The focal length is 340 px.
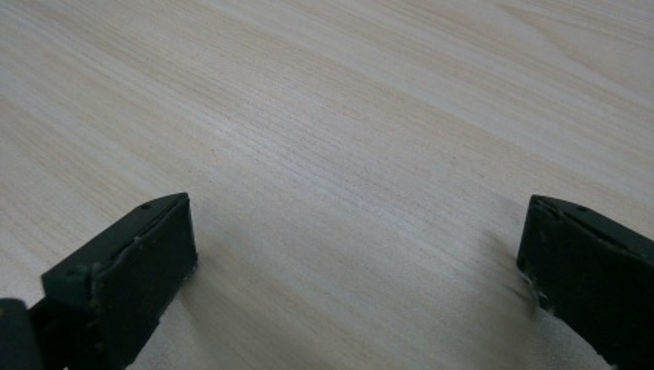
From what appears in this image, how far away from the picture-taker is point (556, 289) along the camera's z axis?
75 millimetres

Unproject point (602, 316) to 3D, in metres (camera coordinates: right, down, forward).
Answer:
(0.054, 0.026, 0.065)

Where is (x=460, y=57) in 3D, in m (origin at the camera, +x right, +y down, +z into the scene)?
(0.055, -0.052, 0.137)

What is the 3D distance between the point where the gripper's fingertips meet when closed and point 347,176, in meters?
0.009

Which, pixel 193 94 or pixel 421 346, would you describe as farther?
pixel 193 94

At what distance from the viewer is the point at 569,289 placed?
0.235 feet

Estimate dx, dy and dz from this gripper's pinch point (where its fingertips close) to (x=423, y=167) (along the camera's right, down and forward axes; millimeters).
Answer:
(24, -12, 2)

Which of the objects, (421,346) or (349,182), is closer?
(421,346)

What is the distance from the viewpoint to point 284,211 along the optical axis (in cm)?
10.8

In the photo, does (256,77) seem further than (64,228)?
Yes

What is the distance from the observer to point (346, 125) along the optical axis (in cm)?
12.2

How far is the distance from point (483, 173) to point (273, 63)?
0.09 metres

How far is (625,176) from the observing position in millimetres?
112

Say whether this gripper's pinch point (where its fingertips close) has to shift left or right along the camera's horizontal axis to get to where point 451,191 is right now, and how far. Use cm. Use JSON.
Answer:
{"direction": "right", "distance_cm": 3.2}

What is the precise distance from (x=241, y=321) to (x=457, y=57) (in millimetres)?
126

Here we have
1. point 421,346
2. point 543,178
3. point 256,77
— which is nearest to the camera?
point 421,346

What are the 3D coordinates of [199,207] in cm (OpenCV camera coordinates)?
(-4.1, 0.7, 10.9)

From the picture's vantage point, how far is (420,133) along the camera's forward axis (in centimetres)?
12.0

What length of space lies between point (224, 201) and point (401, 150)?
6.3 cm

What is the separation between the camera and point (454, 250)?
0.334 ft

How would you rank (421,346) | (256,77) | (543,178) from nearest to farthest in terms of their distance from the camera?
(421,346)
(543,178)
(256,77)

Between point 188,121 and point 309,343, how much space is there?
8.8cm

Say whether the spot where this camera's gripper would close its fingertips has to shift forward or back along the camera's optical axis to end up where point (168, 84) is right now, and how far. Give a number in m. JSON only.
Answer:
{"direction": "forward", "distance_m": 0.020}

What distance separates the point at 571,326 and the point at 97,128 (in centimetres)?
15.5

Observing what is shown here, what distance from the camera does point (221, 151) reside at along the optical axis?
11.8 centimetres

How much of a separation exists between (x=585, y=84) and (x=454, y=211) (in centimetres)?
8.0

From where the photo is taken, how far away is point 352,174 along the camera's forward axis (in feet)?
0.37
